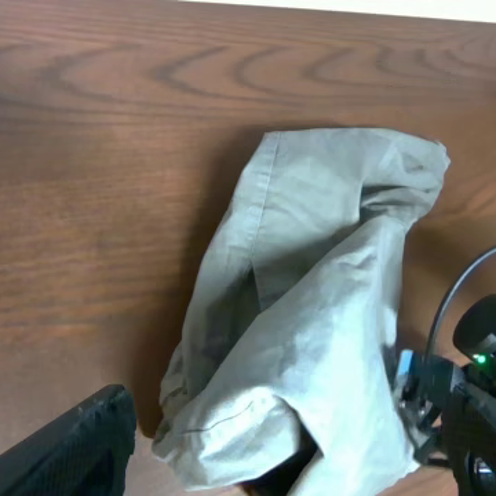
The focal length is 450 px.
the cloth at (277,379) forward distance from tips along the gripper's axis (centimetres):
17
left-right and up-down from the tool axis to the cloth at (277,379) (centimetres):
left by 1 / down by 15
